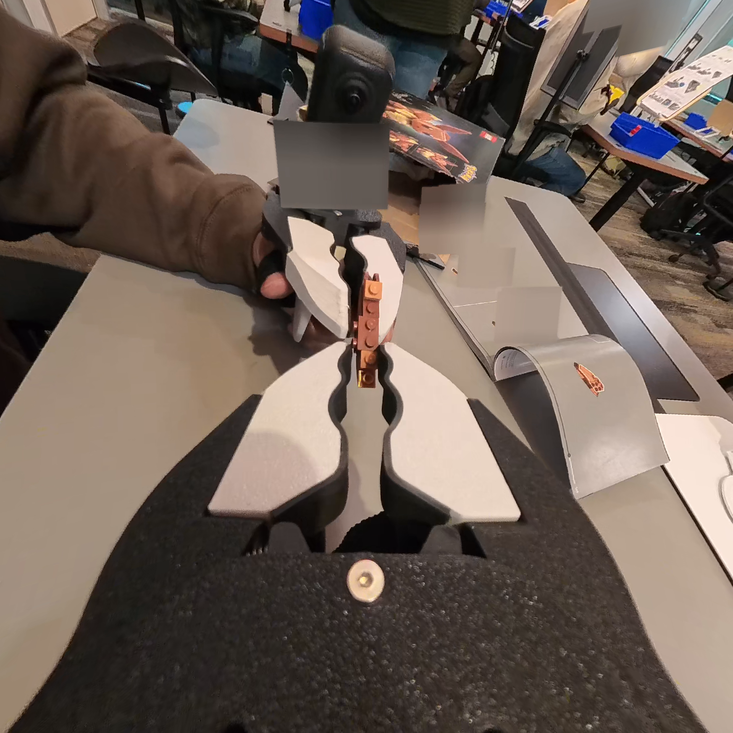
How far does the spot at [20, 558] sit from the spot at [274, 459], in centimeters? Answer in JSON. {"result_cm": 20.0}
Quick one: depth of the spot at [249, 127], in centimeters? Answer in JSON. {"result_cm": 49.1}
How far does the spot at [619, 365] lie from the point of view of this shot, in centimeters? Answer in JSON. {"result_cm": 30.1}
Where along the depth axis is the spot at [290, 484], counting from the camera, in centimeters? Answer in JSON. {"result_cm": 6.9}
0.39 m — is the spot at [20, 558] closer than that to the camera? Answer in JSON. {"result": true}
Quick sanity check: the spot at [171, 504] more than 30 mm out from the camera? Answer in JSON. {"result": true}
